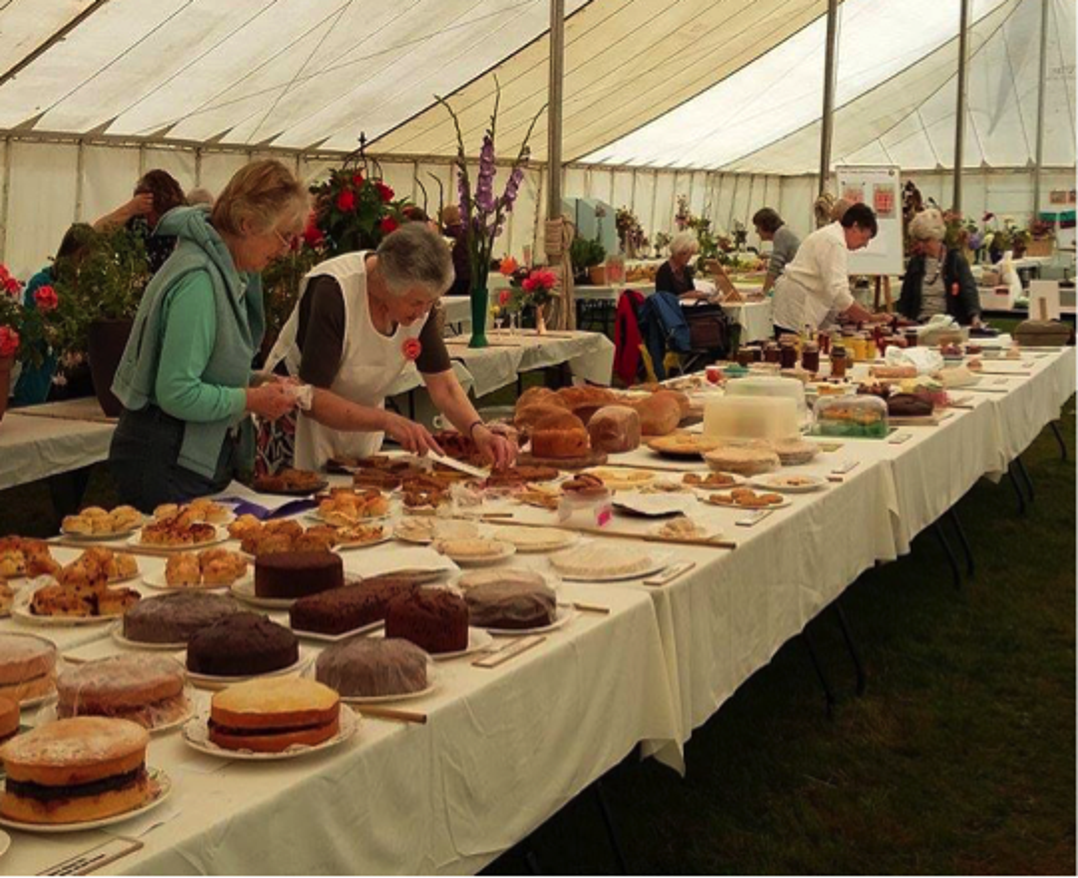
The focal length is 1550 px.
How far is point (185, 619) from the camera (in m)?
2.068
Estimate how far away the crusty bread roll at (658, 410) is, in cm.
428.5
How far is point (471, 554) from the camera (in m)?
2.643
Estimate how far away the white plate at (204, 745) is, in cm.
167.8
